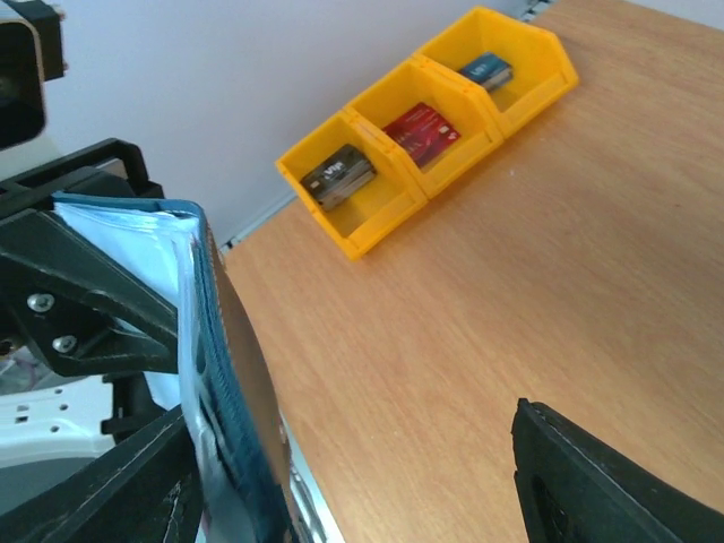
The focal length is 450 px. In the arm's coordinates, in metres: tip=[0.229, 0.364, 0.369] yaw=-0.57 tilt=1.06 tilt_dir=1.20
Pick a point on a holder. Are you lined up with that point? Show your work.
Holder: pixel (215, 373)
Going straight down, the gripper lands at: (503, 522)
Error right in the picture ~ -0.018 m
Error up in the picture ~ 0.004 m
Picture right, in the arm's axes = (cos(yaw), sin(yaw)) = (cos(-0.57), sin(-0.57)) = (0.842, -0.540)
Picture up, in the arm's axes = (-sin(yaw), cos(yaw)) = (0.540, 0.842)
Move = error right * picture right + error up * picture up = -0.018 * (0.842, -0.540) + 0.004 * (0.540, 0.842) = (-0.013, 0.013) m
Target = tip + move = (0.229, 0.364) + (-0.013, 0.013) = (0.216, 0.377) m
Distance to move = sqrt((-0.013)**2 + 0.013**2) = 0.018 m
Lined up (within 0.02 m)? 0.018 < 0.02, so yes
